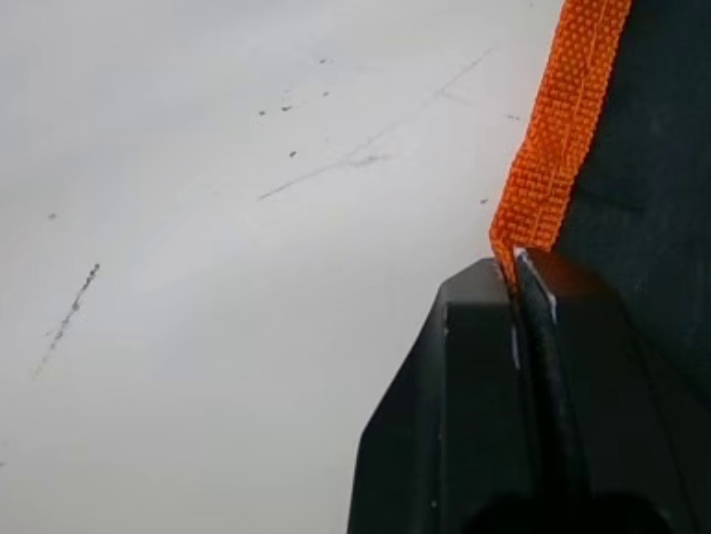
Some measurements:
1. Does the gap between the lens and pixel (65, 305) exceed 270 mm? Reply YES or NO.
NO.
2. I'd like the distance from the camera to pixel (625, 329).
Approximately 71 mm.
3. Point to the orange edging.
(588, 67)
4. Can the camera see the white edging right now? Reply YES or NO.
NO.
